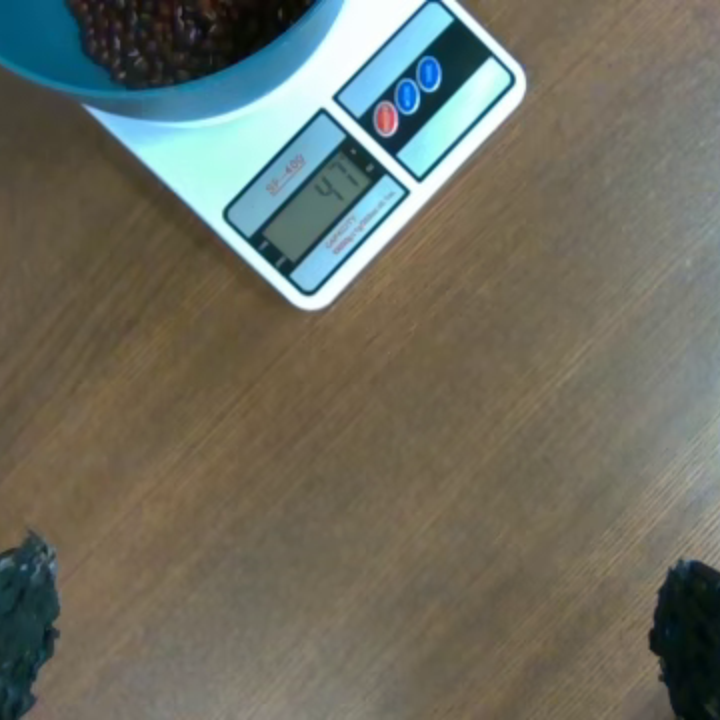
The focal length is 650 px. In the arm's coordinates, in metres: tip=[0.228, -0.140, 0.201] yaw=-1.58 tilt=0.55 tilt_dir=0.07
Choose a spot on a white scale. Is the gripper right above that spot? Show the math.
White scale: at (307, 177)
Spot straight below the gripper: (385, 473)
Error right in the picture ≈ -0.036 m
Error up in the picture ≈ 0.135 m
Picture right, in the arm's axes = (cos(yaw), sin(yaw)) = (cos(-1.58), sin(-1.58)) = (-0.009, -1.000)
Picture up, in the arm's axes = (-sin(yaw), cos(yaw)) = (1.000, -0.009)
Move = error right × picture right + error up × picture up = -0.036 × (-0.009, -1.000) + 0.135 × (1.000, -0.009) = (0.135, 0.035) m
Target = tip + move = (0.228, -0.140) + (0.135, 0.035) = (0.363, -0.105) m
Length of the move = √(0.135² + 0.035²) = 0.139 m
Lined up (within 0.02 m)? 0.139 ≥ 0.02, so no
